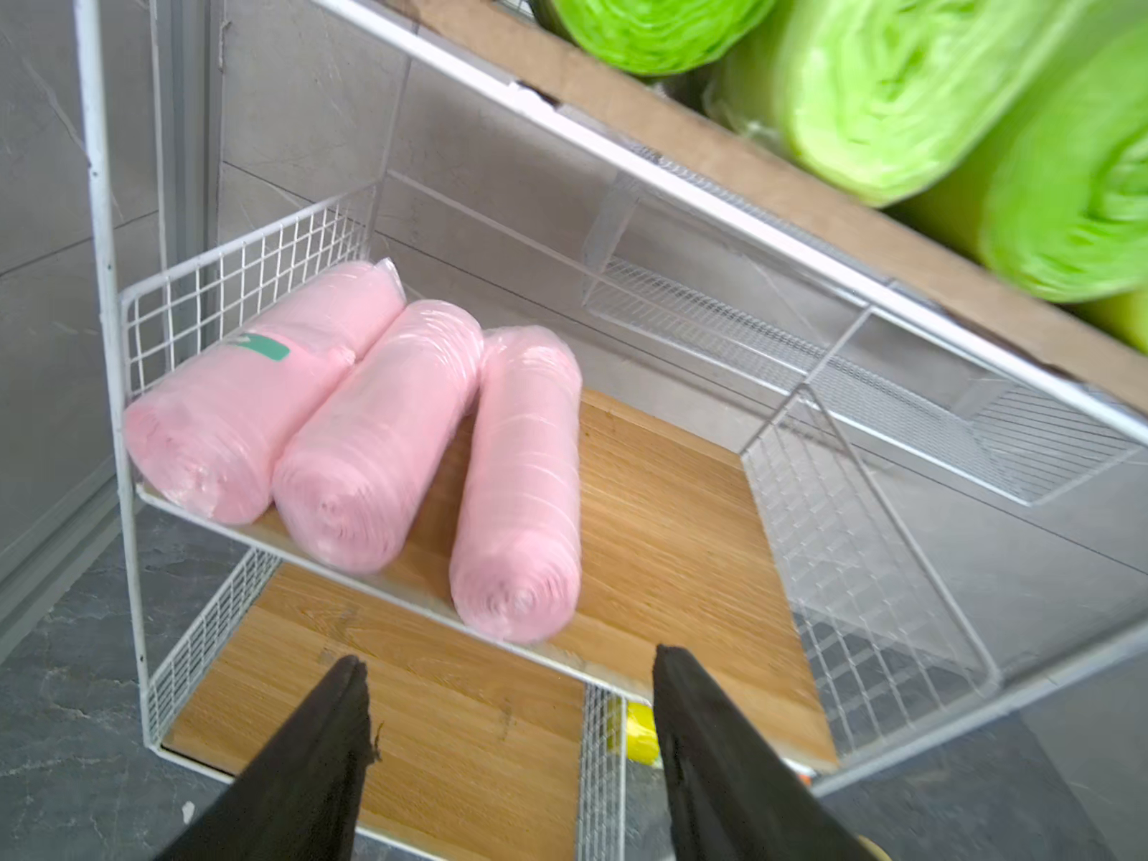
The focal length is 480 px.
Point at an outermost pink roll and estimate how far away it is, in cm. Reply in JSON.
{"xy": [210, 425], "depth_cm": 15.3}
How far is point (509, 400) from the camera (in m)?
0.215
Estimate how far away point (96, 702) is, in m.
0.316
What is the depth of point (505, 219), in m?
0.444
